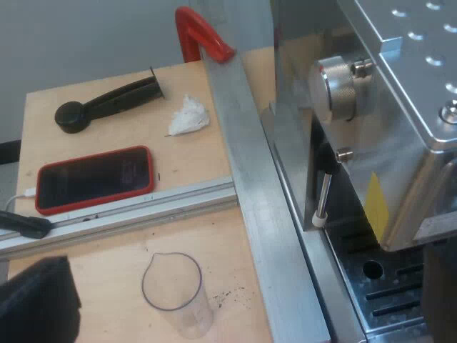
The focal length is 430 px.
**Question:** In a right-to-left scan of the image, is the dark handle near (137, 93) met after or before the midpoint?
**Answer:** After.

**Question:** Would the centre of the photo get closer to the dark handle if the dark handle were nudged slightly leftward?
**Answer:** No.

